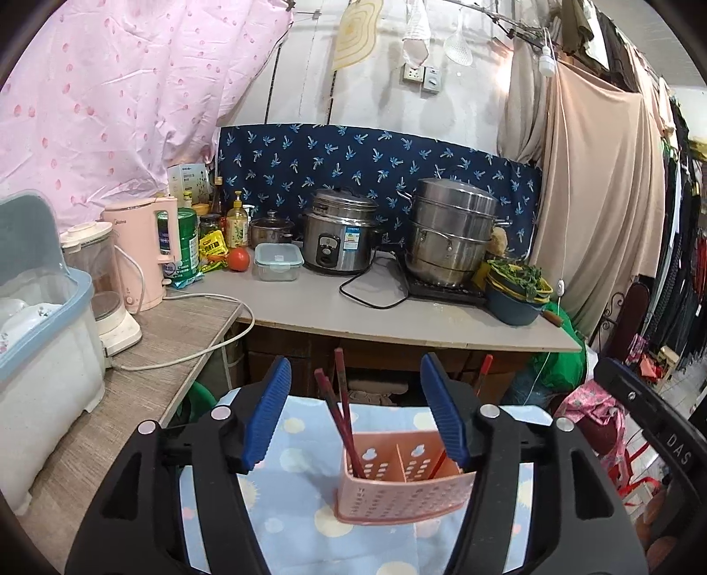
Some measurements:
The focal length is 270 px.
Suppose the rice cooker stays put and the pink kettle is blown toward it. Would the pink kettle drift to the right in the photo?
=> Yes.
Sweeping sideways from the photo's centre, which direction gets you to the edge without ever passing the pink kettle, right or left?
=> Right.
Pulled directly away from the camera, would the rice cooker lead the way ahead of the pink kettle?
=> Yes.
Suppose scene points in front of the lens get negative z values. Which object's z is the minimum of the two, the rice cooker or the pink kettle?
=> The rice cooker.
